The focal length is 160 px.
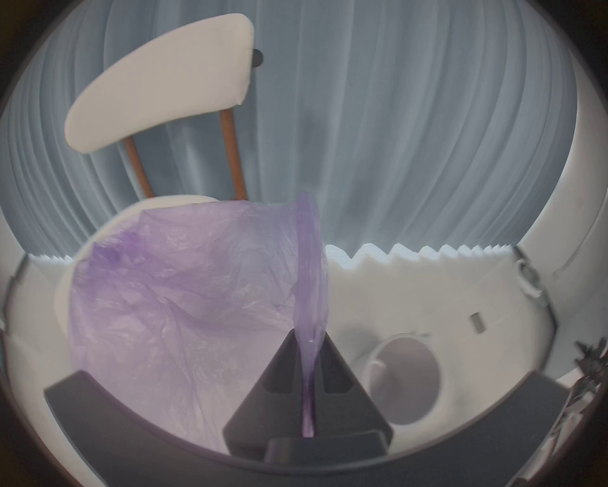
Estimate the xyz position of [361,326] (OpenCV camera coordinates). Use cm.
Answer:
(23.3, 32.7, 59.4)

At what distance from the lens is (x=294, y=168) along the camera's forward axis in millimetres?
508

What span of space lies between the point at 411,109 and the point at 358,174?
10.73 inches

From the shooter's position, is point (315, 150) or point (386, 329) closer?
point (315, 150)

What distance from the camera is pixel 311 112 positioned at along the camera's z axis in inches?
13.89

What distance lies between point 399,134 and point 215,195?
0.603m

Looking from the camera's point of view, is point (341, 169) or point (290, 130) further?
point (341, 169)

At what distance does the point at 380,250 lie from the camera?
84.0 centimetres

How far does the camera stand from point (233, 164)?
355mm

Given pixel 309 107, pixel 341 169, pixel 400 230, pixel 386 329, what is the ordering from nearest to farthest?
pixel 309 107 < pixel 341 169 < pixel 386 329 < pixel 400 230

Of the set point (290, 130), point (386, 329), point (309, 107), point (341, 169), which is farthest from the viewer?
point (386, 329)

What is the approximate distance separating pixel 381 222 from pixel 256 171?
605 millimetres

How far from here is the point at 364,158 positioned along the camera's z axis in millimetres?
490

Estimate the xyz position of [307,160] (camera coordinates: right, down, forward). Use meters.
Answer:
(0.011, -0.253, 0.466)

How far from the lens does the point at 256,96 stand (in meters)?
0.287

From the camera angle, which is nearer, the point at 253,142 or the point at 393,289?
the point at 253,142

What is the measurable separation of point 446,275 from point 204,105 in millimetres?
1251

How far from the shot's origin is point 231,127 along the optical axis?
28.9 centimetres

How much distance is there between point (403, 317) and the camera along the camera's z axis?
2.017 feet

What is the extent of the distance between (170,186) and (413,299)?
1.107 m

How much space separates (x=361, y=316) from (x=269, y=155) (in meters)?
0.670

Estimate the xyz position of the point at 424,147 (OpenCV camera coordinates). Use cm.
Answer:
(43.6, -34.7, 45.2)

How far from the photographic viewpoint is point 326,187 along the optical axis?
0.481 metres
